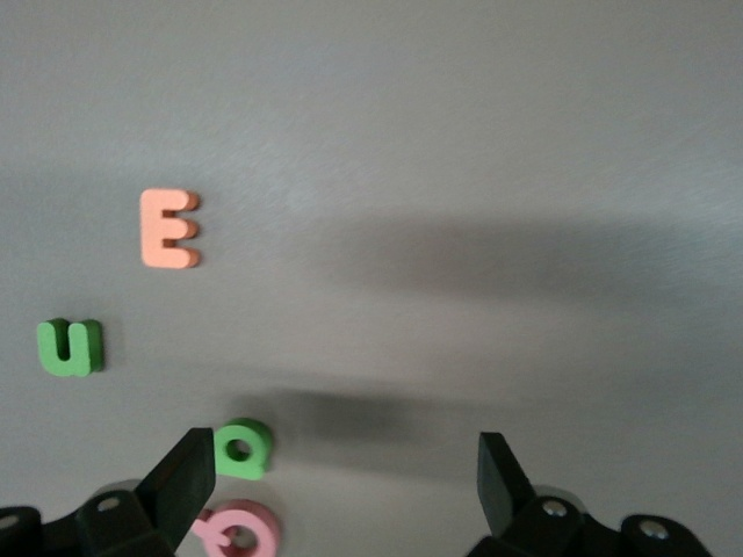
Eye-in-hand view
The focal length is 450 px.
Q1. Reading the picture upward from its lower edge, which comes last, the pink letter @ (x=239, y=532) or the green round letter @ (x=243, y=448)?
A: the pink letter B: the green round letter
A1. B

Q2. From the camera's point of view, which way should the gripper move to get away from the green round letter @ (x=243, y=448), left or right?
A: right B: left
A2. A

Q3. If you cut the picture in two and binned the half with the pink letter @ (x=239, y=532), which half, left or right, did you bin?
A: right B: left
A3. B

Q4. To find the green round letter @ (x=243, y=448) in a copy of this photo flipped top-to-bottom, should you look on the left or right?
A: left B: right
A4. A

